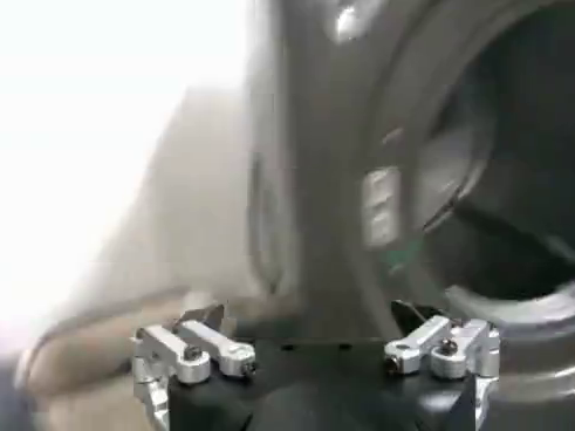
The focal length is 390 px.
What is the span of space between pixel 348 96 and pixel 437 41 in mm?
110

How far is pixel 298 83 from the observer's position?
385 millimetres

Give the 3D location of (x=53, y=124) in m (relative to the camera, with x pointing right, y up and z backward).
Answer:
(-0.562, 0.218, -0.935)

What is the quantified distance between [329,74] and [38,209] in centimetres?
89.4

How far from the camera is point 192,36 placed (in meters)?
0.987

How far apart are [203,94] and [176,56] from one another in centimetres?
11.0

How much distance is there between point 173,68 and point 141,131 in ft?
0.599

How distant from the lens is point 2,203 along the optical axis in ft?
3.081

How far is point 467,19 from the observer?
15.45 inches

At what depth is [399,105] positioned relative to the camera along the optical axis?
0.402 m

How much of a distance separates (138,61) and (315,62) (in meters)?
0.771

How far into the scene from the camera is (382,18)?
1.178 ft

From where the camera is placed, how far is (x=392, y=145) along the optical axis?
16.45 inches

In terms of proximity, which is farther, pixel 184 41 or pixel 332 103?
pixel 184 41

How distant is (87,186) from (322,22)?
83.9 cm

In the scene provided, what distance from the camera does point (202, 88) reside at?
1.019m

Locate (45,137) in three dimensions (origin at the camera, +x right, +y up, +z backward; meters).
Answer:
(-0.582, 0.187, -0.934)

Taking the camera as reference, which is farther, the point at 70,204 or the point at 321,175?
the point at 70,204

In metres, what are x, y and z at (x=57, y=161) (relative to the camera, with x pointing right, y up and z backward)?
(-0.563, 0.133, -0.954)

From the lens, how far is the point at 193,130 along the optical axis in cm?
104.1
